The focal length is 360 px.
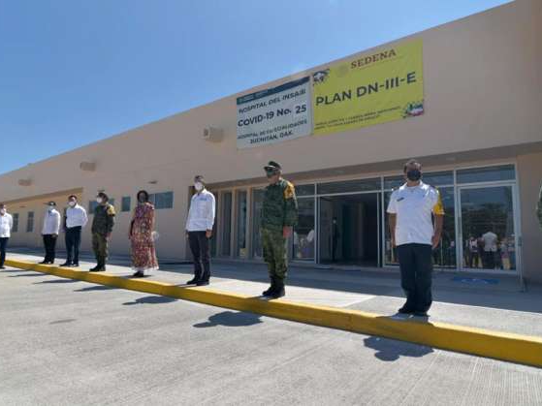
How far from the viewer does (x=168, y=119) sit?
46.4 feet

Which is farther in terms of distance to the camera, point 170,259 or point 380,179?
point 170,259

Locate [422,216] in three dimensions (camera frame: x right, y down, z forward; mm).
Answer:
(1540, 138, 3891)

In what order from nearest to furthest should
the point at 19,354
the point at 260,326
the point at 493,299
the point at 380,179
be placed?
the point at 19,354
the point at 260,326
the point at 493,299
the point at 380,179

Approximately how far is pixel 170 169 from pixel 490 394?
42.0 ft

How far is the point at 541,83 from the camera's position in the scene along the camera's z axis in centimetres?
746

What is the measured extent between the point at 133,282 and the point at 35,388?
4062 mm

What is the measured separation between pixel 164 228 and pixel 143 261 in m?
7.02

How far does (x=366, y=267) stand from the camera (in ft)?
33.4

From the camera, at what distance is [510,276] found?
8399 millimetres

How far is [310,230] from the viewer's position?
11.6 meters

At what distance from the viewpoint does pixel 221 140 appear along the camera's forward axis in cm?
1222

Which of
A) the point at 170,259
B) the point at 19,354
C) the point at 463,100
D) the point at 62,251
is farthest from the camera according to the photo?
the point at 62,251

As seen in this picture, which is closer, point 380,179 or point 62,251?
point 380,179

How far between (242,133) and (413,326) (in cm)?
918

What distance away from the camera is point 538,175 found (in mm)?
8308

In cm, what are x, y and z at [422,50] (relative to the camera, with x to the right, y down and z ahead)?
(346, -352, 873)

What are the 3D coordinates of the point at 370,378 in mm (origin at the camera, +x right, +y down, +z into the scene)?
(665, 1184, 2525)

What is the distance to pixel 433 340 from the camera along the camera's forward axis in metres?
3.34

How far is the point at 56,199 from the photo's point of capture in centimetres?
2198

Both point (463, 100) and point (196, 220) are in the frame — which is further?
point (463, 100)

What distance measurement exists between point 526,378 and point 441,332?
0.71m

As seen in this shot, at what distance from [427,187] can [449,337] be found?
154cm
